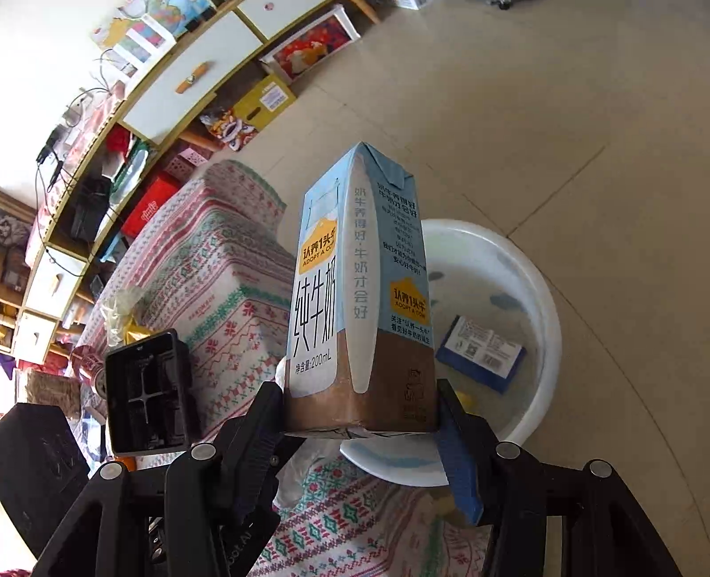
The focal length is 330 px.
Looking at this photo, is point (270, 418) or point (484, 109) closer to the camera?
point (270, 418)

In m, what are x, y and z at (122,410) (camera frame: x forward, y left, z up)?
(0.280, 0.254, -0.119)

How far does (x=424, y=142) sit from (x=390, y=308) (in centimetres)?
69.4

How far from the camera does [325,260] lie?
98mm

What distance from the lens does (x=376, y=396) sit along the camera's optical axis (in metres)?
0.076

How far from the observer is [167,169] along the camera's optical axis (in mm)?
1041

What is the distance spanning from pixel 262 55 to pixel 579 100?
990 millimetres

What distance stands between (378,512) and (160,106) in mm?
1145

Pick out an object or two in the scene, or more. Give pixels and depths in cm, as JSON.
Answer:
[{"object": "basin", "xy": [543, 289], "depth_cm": 19.5}, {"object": "light-blue milk carton", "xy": [359, 302], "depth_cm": 8.5}, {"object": "red can", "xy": [90, 370], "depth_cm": 34.7}]

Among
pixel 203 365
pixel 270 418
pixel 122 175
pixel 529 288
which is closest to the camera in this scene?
pixel 270 418

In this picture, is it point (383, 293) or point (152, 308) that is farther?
point (152, 308)

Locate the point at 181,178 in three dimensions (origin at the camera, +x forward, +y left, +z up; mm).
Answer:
(1099, 680, 478)

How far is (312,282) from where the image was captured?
0.100 m

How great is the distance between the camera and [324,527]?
207 millimetres

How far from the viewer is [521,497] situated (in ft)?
0.164

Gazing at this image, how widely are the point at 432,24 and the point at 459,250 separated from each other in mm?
1050

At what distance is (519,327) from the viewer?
312 millimetres

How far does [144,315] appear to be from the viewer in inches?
15.02
